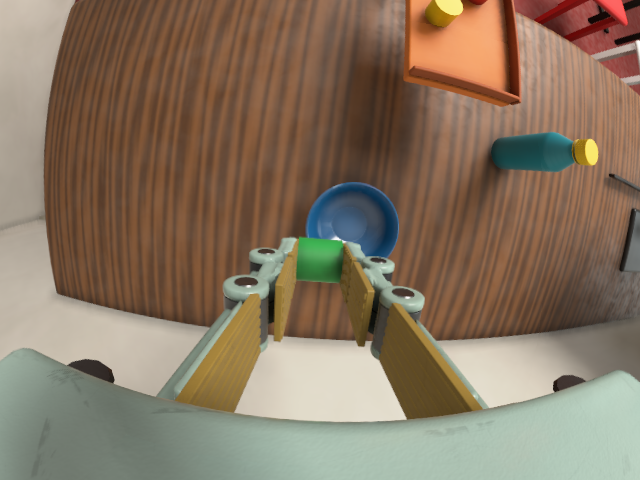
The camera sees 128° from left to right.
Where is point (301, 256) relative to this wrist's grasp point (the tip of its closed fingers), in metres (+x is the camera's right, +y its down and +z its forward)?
(-0.013, -0.009, 0.010)

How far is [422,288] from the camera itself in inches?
18.46

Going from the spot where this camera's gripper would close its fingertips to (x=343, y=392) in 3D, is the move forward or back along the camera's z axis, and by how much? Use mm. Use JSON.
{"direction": "forward", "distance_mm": 157}

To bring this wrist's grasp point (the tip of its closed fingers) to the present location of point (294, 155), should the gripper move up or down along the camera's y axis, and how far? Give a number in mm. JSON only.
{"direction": "up", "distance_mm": 147}

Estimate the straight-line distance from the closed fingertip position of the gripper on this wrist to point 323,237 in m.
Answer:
0.231

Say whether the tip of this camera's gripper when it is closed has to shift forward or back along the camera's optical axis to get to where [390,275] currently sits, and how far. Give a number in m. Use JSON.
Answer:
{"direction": "back", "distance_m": 0.029}

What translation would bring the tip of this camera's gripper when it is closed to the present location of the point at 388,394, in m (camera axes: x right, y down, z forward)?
(0.096, 0.194, 0.154)

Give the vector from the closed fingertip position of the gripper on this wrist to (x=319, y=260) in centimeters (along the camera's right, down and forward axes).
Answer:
(0.0, -0.7, 1.0)

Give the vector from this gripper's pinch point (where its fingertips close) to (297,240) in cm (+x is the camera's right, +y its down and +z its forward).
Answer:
(-1.7, -2.1, 1.3)

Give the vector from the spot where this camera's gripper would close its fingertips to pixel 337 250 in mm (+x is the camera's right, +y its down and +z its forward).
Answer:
(13, -14, 14)

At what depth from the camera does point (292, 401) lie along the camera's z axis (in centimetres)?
33.1

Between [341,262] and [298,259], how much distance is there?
32 millimetres

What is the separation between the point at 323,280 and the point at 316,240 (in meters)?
0.031

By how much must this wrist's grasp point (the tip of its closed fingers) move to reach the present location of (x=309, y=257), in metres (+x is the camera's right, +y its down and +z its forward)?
(-0.008, -0.009, 0.010)

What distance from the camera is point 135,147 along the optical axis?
0.401 metres

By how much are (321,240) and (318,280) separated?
31 mm

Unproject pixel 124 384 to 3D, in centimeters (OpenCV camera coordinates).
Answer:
(-26.6, 19.7, 29.3)

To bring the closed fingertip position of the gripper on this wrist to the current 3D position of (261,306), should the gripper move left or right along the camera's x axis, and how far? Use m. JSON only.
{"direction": "left", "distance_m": 0.025}

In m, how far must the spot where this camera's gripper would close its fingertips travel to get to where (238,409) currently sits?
0.237

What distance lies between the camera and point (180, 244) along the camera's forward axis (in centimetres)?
44.2
